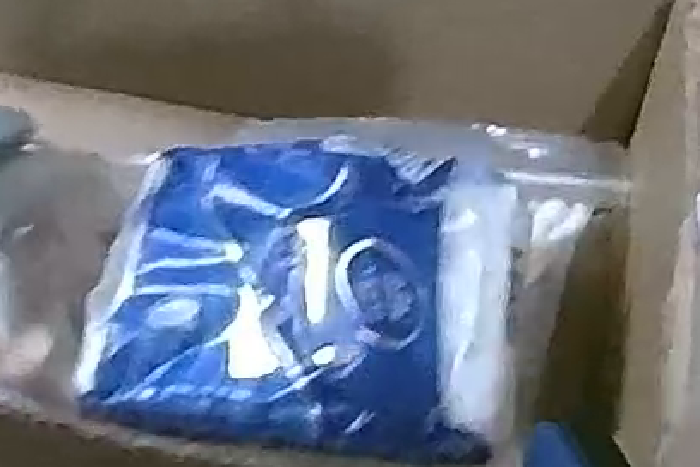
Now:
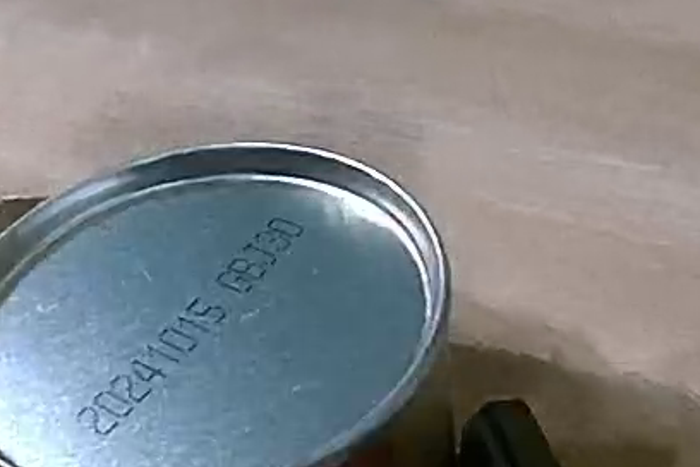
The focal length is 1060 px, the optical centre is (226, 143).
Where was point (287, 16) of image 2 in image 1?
out of view
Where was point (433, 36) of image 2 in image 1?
out of view
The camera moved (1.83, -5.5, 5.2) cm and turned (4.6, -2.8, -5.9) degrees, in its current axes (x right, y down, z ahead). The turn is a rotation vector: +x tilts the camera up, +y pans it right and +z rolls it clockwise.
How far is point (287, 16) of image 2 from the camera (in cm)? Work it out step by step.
In image 1: out of view, so can't triangulate
Estimated depth ≈ 35.0 cm
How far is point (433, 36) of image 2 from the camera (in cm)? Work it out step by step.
In image 1: out of view, so can't triangulate
Estimated depth ≈ 33.9 cm
